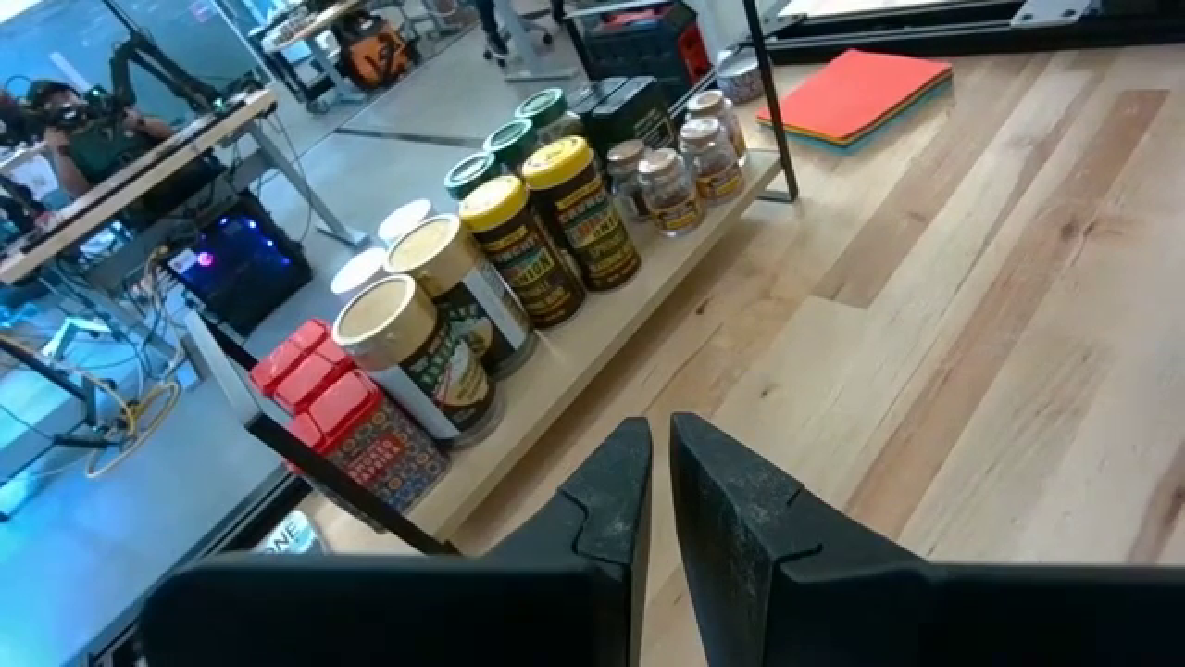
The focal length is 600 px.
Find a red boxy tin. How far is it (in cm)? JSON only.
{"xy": [356, 427], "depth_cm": 35.0}
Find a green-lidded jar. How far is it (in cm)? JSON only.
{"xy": [474, 169], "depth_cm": 45.4}
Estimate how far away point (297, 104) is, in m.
5.28
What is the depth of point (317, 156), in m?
4.49
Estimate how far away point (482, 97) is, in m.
3.81
